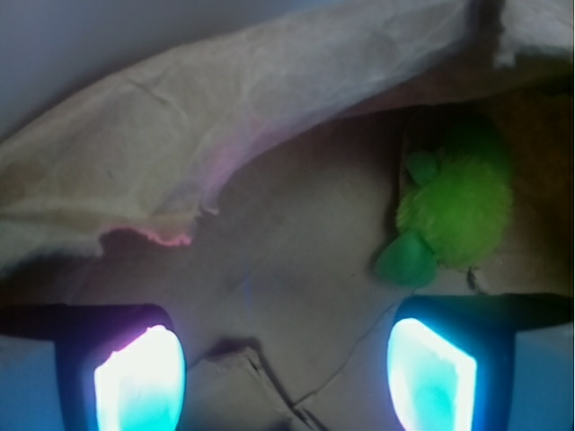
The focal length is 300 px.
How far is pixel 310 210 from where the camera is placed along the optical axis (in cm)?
14.1

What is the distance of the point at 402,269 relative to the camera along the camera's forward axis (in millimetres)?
110

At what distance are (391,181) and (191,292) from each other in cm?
10.9

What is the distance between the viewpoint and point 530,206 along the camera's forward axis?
142 millimetres

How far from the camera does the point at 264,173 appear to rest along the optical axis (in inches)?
5.52

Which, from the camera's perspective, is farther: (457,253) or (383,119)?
(383,119)

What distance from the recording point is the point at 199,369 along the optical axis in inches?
5.32

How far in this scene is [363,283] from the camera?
14.0 centimetres

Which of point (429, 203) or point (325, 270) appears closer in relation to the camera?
point (429, 203)

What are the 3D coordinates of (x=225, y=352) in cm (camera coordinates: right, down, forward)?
(-2.2, 6.2, 13.6)

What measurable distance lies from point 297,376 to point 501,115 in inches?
6.00

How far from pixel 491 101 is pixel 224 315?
6.16 inches

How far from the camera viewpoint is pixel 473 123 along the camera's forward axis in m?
0.113

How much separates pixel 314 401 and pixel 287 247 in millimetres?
73

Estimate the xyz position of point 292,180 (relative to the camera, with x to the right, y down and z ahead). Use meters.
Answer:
(0.009, -0.018, 0.140)

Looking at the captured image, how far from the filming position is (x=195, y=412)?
0.133m

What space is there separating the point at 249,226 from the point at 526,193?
5.55 inches

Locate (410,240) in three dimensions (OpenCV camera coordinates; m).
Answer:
(0.050, 0.008, 0.108)

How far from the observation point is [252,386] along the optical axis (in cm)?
13.4

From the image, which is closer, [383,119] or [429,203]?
[429,203]
